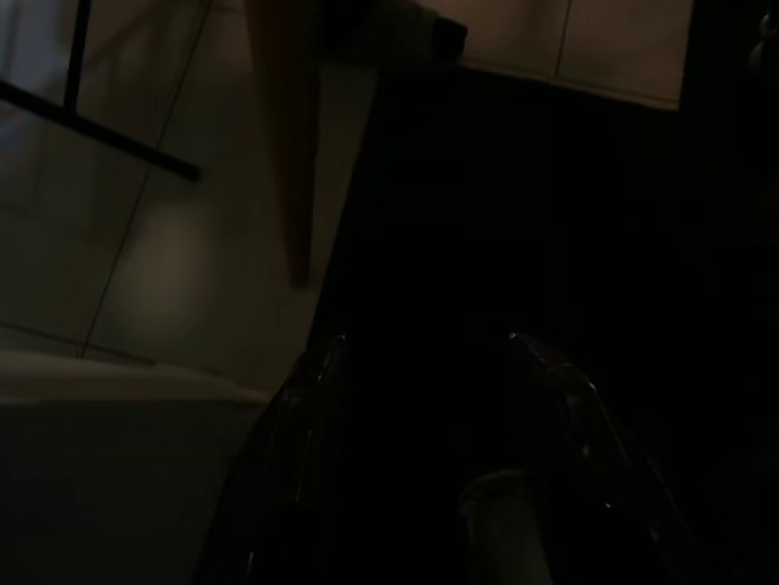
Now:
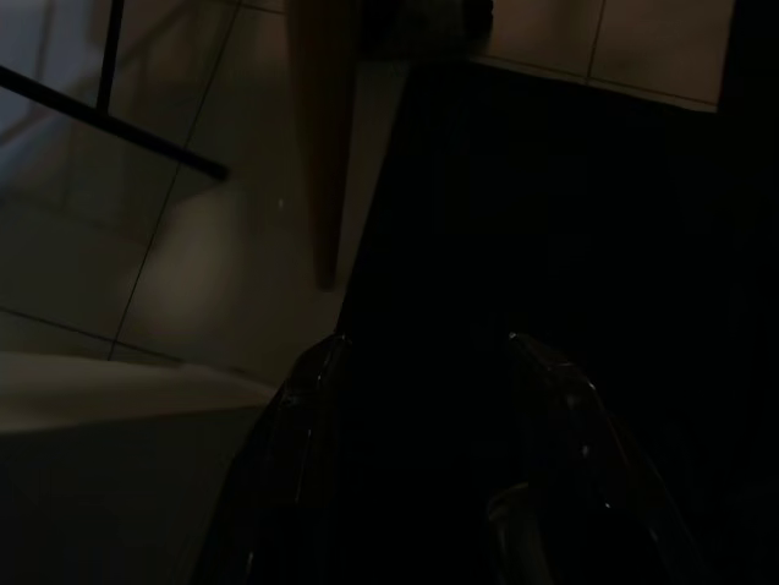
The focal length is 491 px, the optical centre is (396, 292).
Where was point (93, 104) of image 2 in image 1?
[61, 103]
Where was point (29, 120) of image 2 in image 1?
out of view
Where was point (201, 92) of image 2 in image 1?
[172, 93]
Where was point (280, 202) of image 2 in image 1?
[254, 202]
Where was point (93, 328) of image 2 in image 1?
[63, 332]
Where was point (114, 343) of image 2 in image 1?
[85, 346]
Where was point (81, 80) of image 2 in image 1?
[49, 80]
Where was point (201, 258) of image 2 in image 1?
[174, 259]
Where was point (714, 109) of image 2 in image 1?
[676, 107]
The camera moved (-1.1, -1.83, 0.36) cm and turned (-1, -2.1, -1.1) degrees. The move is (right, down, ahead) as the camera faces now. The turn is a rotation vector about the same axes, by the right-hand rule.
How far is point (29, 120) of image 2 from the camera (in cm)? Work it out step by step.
Same point in image 1: out of view, so can't triangulate
Estimated depth ~ 86.3 cm
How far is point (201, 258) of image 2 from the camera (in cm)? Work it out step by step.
Same point in image 1: (174, 259)
Lens distortion: small
Corrected for the turn = (174, 259) rotated by (1, 2.1, 1.1) degrees = (196, 247)
Shift in y = 247 - 258 = -11 px
Pixels from centre = 247 - 292 = -45 px
Depth = (focal length * move down - pixels from centre * move ahead) / shift = (491 * (-1.83) - (-45) * 0.36) / (-11) = (-898.53 - (-16.2)) / (-11) = -882.33 / (-11) = 80.2 cm
